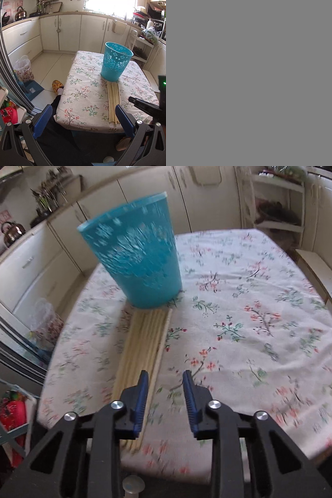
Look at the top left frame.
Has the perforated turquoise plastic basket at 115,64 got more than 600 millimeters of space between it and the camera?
No.
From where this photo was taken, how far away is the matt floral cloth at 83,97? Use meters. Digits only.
0.289
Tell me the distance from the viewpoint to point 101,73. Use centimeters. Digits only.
38.5
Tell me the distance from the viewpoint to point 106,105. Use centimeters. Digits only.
27.2
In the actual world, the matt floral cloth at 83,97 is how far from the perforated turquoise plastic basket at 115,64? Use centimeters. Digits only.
18.1
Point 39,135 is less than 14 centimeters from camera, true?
Yes.
